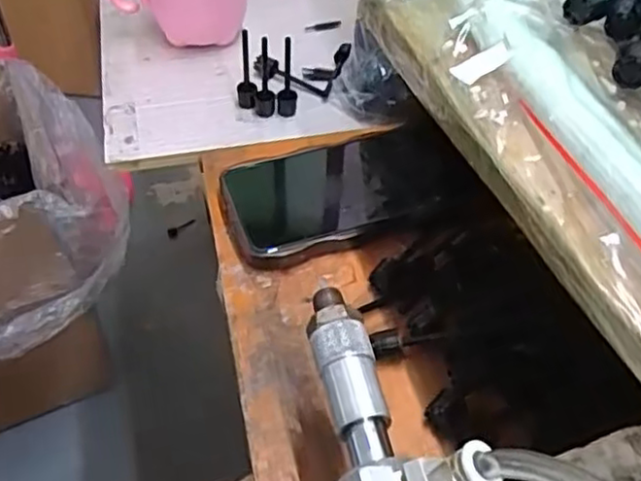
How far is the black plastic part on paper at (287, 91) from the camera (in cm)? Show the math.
Edges: (287, 36), (287, 118)
Real span ≈ 5.9 cm
Span in the image = 118 − 36 = 82 px
Focal length ≈ 660 px
Distance = focal length × real span ÷ span in the image = 660 × 5.9 ÷ 82 = 47.5 cm
